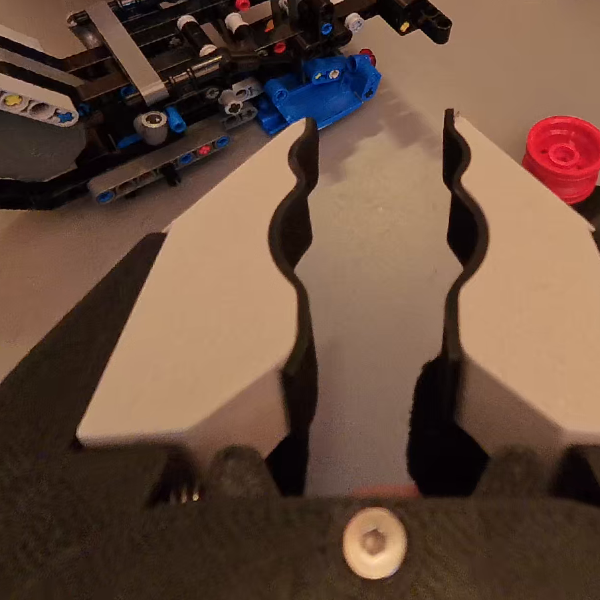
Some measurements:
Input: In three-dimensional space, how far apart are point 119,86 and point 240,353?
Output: roughly 14.5 centimetres
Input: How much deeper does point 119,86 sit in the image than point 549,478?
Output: roughly 11.6 centimetres
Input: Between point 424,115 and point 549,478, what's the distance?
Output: roughly 19.1 centimetres
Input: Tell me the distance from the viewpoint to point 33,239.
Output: roughly 23.3 centimetres
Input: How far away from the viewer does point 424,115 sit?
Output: roughly 22.6 centimetres
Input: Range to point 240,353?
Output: roughly 7.7 centimetres
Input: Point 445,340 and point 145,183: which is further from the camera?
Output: point 145,183
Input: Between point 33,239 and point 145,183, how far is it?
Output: roughly 5.2 centimetres
